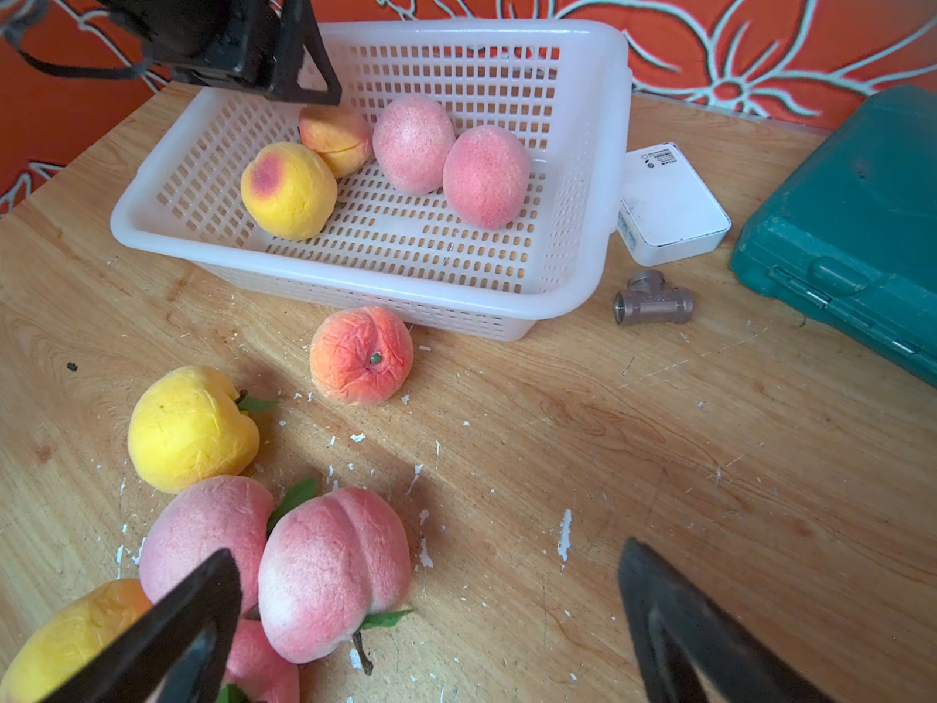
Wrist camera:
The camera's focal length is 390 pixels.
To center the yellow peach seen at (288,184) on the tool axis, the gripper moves 12 centimeters to the left and 5 centimeters up.
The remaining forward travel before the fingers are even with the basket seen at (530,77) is 35 centimeters.
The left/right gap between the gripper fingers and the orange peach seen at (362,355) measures 5 centimeters to the left.
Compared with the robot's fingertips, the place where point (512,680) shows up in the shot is lower.
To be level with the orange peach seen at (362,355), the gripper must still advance 16 centimeters.
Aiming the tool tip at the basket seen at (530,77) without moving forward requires 9 centimeters to the right and 13 centimeters up.
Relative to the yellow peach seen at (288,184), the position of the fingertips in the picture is lower.
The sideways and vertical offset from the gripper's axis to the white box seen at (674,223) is 19 centimeters to the right and 3 centimeters up.
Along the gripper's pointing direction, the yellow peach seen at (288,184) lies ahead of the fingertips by 29 centimeters.
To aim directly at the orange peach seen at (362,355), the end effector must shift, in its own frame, down.
